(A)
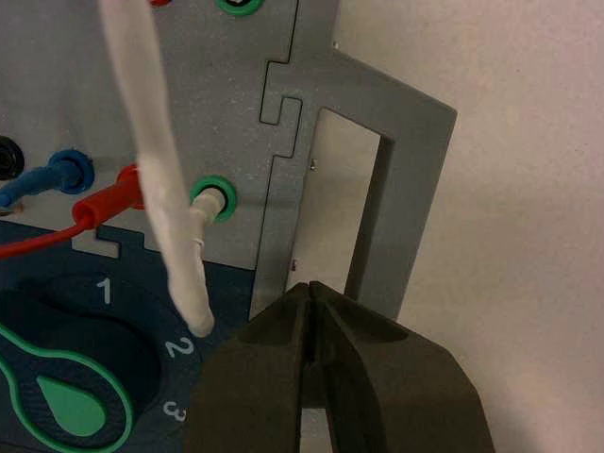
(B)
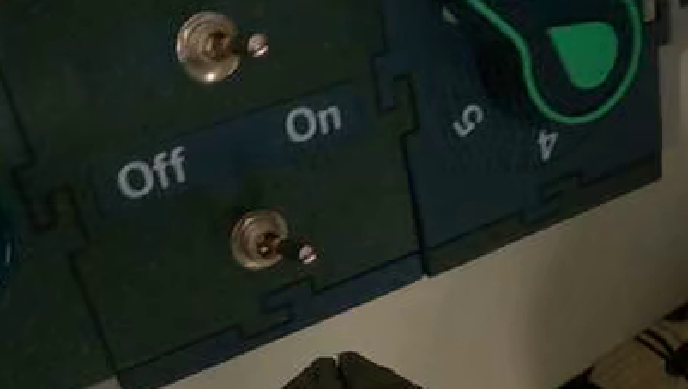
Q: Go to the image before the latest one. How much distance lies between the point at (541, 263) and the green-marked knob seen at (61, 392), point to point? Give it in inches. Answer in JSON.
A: {"result_in": 8.7}
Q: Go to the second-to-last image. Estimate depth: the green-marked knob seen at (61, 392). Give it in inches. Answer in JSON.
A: {"result_in": 4.8}
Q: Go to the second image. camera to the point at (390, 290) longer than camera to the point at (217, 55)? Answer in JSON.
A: {"result": true}
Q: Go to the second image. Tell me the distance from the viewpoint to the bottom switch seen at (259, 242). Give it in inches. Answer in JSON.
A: {"result_in": 8.0}
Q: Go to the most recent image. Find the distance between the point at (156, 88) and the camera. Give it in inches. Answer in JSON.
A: {"result_in": 7.3}
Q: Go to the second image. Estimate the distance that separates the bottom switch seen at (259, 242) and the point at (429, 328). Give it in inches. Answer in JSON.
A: {"result_in": 6.5}
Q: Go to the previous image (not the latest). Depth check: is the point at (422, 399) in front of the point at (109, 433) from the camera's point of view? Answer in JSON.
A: {"result": true}
